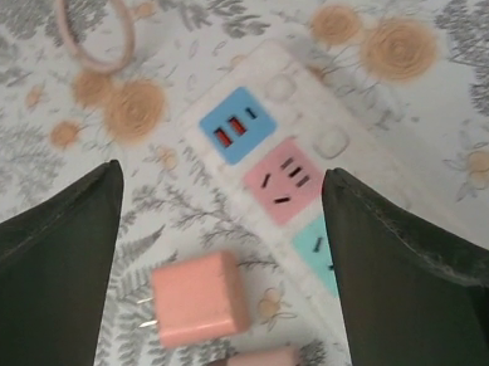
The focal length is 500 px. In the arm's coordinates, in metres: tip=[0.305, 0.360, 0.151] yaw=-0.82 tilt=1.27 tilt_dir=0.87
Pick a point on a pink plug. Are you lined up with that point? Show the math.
Pink plug: pixel (197, 293)
Where the gripper would land if lowered straight down: (298, 232)
Gap right in the picture ≈ -0.054 m
Gap up in the picture ≈ -0.028 m
Picture right, in the arm's axes = (cos(yaw), sin(yaw)) = (cos(-0.82), sin(-0.82)) = (0.682, -0.731)
Picture up, in the arm's axes = (-sin(yaw), cos(yaw)) = (0.731, 0.682)
Move = gap right × picture right + gap up × picture up = -0.054 × (0.682, -0.731) + (-0.028) × (0.731, 0.682) = (-0.057, 0.020) m
Goal = tip + move = (0.305, 0.360) + (-0.057, 0.020) = (0.248, 0.380) m
Length of the move = √((-0.057)² + 0.020²) = 0.060 m
Lined up (within 0.02 m)? 0.060 ≥ 0.02, so no
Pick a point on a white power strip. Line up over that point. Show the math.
White power strip: pixel (268, 130)
Where the gripper would land if lowered straight down: (298, 232)
Gap right in the picture ≈ -0.013 m
Gap up in the picture ≈ 0.055 m
Picture right, in the arm's axes = (cos(yaw), sin(yaw)) = (cos(-0.82), sin(-0.82)) = (0.682, -0.731)
Picture up, in the arm's axes = (-sin(yaw), cos(yaw)) = (0.731, 0.682)
Move = gap right × picture right + gap up × picture up = -0.013 × (0.682, -0.731) + 0.055 × (0.731, 0.682) = (0.031, 0.047) m
Goal = tip + move = (0.305, 0.360) + (0.031, 0.047) = (0.336, 0.407) m
Length of the move = √(0.031² + 0.047²) = 0.056 m
Lined up to begin with (within 0.02 m)? 0.056 ≥ 0.02, so no
